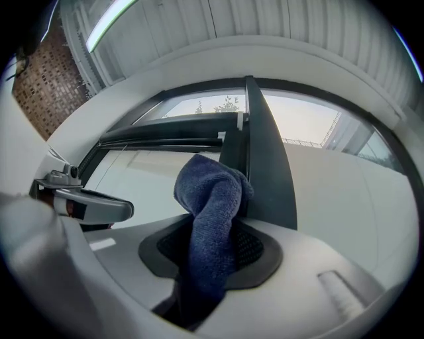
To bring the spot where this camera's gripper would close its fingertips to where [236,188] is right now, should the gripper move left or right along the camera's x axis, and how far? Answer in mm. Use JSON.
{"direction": "right", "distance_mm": 31}

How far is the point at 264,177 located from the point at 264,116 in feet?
0.526

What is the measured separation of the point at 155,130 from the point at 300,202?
1.346 ft

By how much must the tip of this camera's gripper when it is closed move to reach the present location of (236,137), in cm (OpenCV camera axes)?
(5.3, -11.0, 7.7)

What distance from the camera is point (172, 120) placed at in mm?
241

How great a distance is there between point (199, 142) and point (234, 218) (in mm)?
184

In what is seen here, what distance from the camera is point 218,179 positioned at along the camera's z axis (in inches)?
3.93

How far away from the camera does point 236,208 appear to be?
8.6 centimetres

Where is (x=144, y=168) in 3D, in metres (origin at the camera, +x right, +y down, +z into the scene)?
(-0.240, 0.007, 0.314)

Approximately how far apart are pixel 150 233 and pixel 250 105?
0.323 meters

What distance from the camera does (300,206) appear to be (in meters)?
0.163

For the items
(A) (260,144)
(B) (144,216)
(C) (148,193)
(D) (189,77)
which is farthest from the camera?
(D) (189,77)

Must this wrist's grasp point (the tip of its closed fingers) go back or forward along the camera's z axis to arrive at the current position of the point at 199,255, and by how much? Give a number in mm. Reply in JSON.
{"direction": "back", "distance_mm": 40}

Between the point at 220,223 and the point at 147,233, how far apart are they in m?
0.056

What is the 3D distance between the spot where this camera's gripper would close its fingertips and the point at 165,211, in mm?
157

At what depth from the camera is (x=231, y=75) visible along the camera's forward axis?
704 mm

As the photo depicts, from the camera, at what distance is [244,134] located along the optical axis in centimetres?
18.4

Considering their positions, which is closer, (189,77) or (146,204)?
(146,204)

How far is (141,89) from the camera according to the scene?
0.702 m

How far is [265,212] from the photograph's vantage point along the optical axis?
0.093 meters

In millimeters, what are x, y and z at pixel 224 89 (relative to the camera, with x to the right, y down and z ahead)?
(115, -704, 764)

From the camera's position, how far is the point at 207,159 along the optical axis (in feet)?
0.386

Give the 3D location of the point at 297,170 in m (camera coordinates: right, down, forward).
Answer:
(0.219, 0.009, 0.210)

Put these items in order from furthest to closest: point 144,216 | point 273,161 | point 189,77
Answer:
point 189,77 → point 144,216 → point 273,161

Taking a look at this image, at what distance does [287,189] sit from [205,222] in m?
0.101

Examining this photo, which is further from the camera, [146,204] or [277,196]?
[146,204]

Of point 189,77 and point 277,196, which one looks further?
point 189,77
